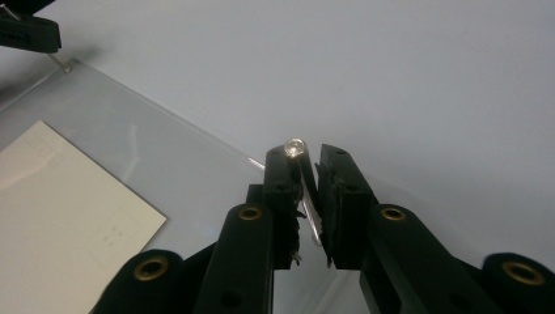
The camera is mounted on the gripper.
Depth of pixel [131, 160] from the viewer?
0.192 m.
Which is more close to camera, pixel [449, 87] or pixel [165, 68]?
Pixel [449, 87].
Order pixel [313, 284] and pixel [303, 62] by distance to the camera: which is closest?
Pixel [313, 284].
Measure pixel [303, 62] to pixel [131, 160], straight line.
0.137 m.
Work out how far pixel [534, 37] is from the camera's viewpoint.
0.163 m.
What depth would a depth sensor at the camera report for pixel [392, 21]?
0.204 m.
